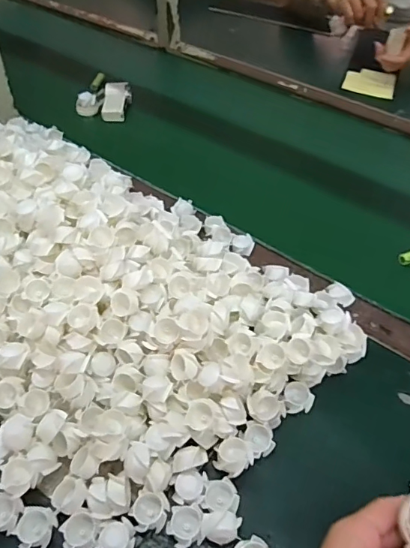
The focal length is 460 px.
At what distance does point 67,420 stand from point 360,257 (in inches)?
27.99

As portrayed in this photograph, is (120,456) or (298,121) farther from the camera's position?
(298,121)

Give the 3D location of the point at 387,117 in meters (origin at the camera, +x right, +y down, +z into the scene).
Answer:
(0.350, -0.299, 0.862)

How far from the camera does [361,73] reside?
976mm

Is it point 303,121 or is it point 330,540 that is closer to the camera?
point 330,540

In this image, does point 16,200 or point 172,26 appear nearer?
point 16,200

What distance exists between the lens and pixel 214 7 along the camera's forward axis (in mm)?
1241

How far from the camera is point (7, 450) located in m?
0.422

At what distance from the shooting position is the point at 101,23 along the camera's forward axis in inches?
47.88

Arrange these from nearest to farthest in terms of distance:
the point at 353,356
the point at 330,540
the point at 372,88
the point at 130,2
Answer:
the point at 330,540 < the point at 353,356 < the point at 372,88 < the point at 130,2

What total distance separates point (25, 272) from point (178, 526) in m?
0.298

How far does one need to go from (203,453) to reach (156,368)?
0.293 feet

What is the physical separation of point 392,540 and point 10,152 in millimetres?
591

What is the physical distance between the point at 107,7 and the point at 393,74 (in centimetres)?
121.6

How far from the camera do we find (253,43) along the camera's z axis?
1.296 m

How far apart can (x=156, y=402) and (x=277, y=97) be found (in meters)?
0.747

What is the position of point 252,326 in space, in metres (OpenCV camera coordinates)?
(0.051, 0.056, 0.485)

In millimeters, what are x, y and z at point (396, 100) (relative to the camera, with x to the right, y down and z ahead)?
(377, -341, 884)

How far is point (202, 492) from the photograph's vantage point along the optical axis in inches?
15.76

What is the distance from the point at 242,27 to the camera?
1.278 meters

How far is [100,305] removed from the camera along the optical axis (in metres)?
0.485

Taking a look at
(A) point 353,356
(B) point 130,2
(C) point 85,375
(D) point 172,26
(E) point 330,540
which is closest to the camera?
(E) point 330,540

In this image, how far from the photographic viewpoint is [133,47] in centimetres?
112.6
